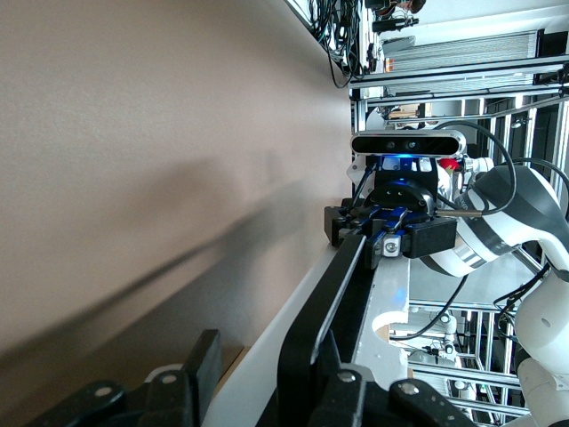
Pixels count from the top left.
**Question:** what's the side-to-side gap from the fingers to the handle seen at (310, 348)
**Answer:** Right by 1.9 centimeters

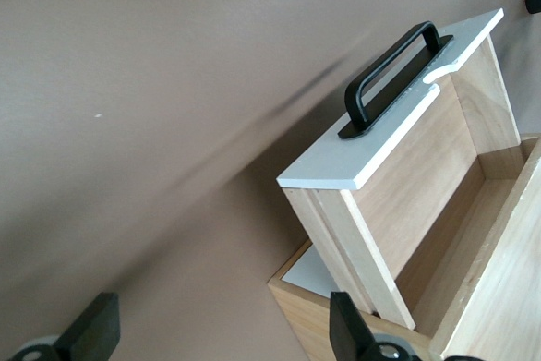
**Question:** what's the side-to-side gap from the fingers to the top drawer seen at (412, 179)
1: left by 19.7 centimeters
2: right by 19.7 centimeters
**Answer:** 2: right by 19.7 centimeters

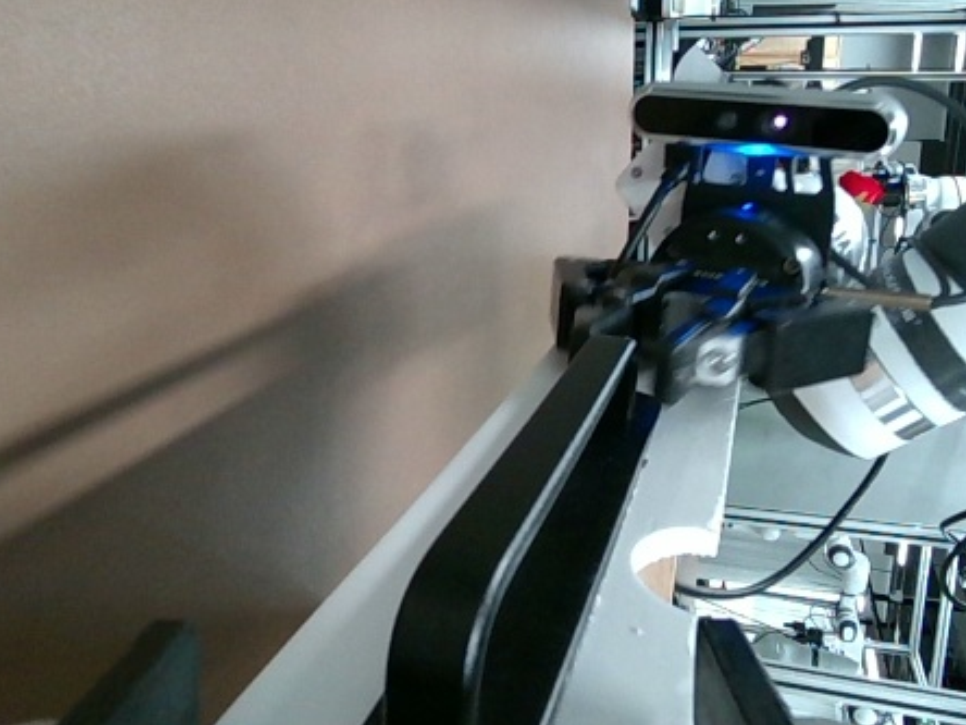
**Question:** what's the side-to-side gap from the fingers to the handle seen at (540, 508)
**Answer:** Right by 1.7 centimeters

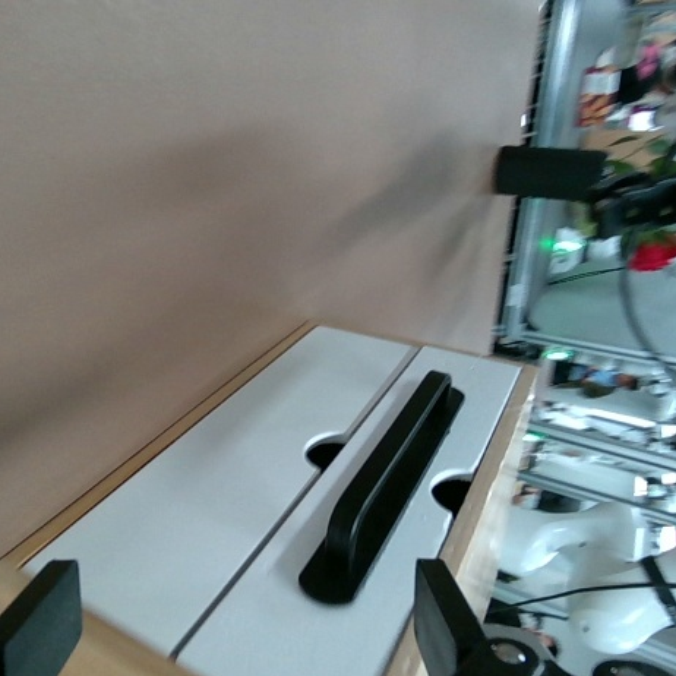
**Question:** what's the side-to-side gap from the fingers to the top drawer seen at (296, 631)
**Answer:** Right by 1.5 centimeters

